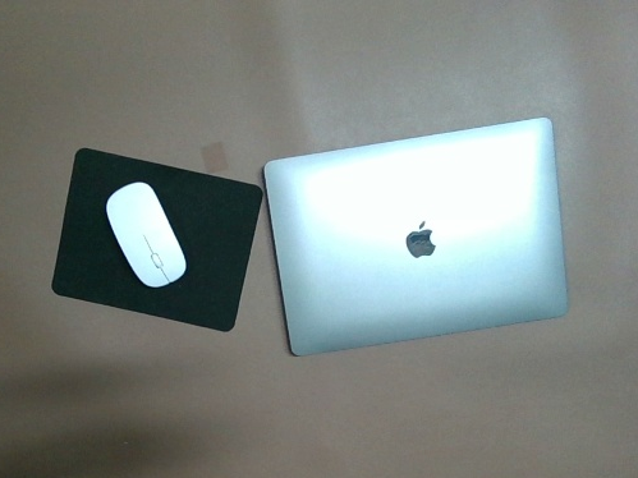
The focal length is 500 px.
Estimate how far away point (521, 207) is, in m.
0.520
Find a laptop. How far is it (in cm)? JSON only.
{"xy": [408, 239], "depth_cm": 52.5}
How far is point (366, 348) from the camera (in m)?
0.545
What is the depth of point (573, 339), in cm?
53.9
